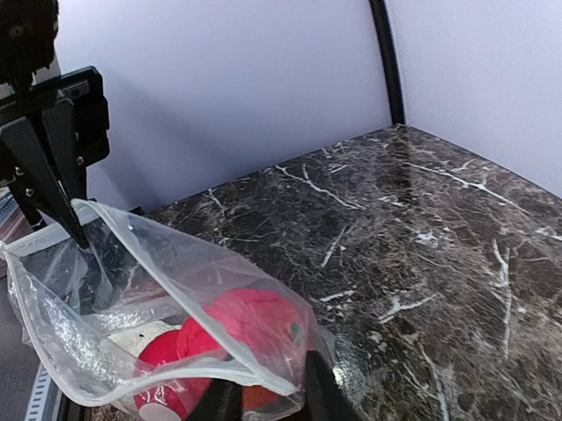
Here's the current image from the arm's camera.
How much farther from the viewer is the surface at <145, 74> than the surface at <449, 384>?
a. 19.8 centimeters b. 37.5 centimeters
Answer:
b
The surface at <293, 173> or the surface at <392, 404>: which one is nearer the camera?
a. the surface at <392, 404> b. the surface at <293, 173>
Answer:
a
What depth does the camera see the surface at <407, 61> at?
a. 118.7 centimeters b. 62.3 centimeters
Answer:
b
